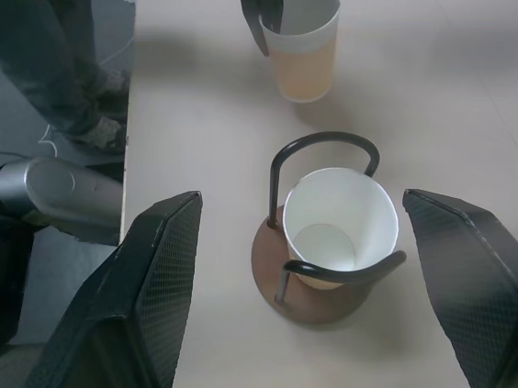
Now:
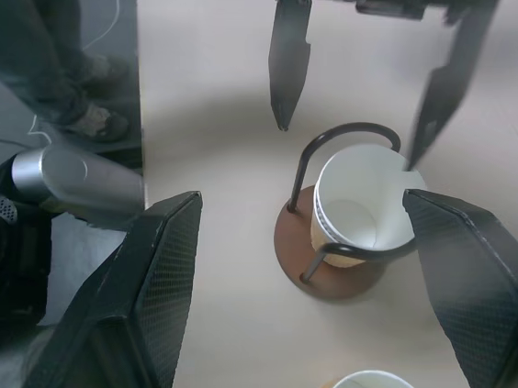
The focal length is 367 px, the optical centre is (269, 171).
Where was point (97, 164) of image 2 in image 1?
[86, 177]
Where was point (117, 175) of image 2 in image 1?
[106, 189]
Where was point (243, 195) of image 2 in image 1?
[219, 209]
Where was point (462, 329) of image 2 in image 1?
on the gripper
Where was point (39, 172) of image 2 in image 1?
[24, 185]
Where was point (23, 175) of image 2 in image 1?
[7, 187]
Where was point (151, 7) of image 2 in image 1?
[139, 19]
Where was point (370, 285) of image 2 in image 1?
[352, 310]
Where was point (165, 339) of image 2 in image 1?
on the gripper
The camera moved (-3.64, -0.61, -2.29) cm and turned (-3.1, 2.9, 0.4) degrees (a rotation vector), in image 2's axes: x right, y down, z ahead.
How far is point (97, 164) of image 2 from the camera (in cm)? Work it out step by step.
Same point in image 1: (86, 177)
Lens distortion: small
With the camera's turn undone = (86, 177) rotated by (3.1, -2.9, -0.4) degrees = (62, 158)
Parallax in x = 62 − 97 = -35 px
Pixels from centre = 62 − 269 = -207 px
Depth = (focal length × move right − pixels from centre × move ahead) ÷ parallax = (367 × (-3.64) − (-207) × (-2.29)) ÷ (-35) = (-1335.88 − 474.03) ÷ (-35) = -1809.91 ÷ (-35) = 51.7 cm
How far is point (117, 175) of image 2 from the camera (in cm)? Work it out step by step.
Same point in image 1: (106, 189)
Lens distortion: small
With the camera's turn undone = (106, 189) rotated by (3.1, -2.9, -0.4) degrees = (84, 171)
Parallax in x = 84 − 117 = -33 px
Pixels from centre = 84 − 269 = -185 px
Depth = (focal length × move right − pixels from centre × move ahead) ÷ parallax = (367 × (-3.64) − (-185) × (-2.29)) ÷ (-33) = (-1335.88 − 423.65) ÷ (-33) = -1759.53 ÷ (-33) = 53.3 cm
